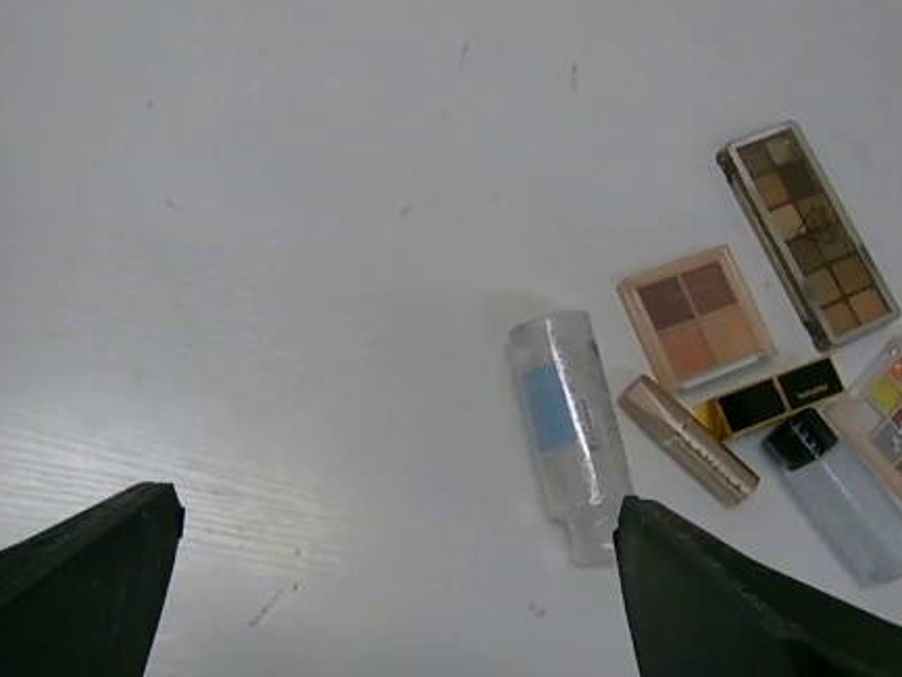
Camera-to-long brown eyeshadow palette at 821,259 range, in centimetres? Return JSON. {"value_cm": 45.6}
